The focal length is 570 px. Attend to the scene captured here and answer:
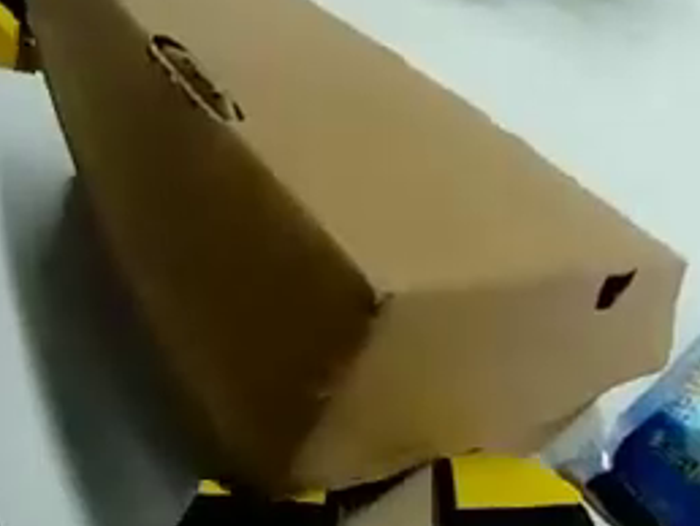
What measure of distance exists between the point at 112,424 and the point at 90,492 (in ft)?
0.11

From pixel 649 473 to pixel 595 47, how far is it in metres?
0.44

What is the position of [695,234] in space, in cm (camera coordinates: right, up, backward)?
(21.6, 1.2, -31.3)

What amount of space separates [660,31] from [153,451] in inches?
25.22

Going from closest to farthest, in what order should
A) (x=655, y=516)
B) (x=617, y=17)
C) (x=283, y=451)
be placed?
(x=283, y=451) < (x=655, y=516) < (x=617, y=17)

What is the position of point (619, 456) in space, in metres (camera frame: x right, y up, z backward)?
(0.103, -0.079, -0.198)

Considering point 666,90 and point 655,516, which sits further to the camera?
point 666,90

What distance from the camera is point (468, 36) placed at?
19.12 inches

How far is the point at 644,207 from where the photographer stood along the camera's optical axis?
330 millimetres

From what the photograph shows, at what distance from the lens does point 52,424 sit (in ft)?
0.72

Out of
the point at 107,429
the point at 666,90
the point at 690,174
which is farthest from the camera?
the point at 666,90

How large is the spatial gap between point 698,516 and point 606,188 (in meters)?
0.23

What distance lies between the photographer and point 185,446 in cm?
22.0

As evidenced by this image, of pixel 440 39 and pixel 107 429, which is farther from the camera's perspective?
pixel 440 39

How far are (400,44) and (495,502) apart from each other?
44.4 centimetres

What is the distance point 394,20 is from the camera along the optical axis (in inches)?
19.78

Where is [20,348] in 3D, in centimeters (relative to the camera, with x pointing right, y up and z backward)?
(-15.9, -4.6, -24.4)

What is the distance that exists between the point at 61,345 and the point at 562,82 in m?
0.41

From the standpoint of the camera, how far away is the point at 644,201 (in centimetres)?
33.3

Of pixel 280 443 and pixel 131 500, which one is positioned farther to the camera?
pixel 131 500

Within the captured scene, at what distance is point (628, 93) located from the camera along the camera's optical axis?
0.43 meters

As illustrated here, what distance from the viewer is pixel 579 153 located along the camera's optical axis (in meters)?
0.37

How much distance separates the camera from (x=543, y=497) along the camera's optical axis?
0.287 ft
